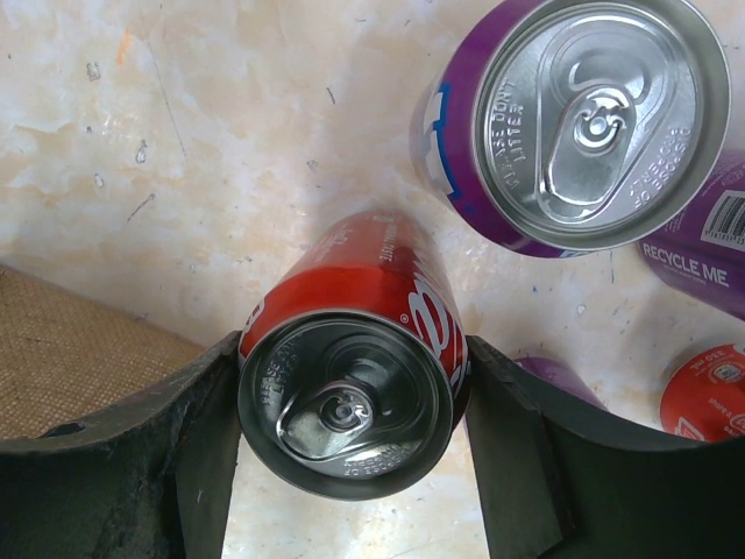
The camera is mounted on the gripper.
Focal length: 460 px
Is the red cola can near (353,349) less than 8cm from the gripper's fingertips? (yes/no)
yes
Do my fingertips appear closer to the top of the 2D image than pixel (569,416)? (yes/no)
yes
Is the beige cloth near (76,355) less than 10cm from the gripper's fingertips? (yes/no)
no
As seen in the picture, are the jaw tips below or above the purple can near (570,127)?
below
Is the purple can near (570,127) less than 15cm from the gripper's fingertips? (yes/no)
yes
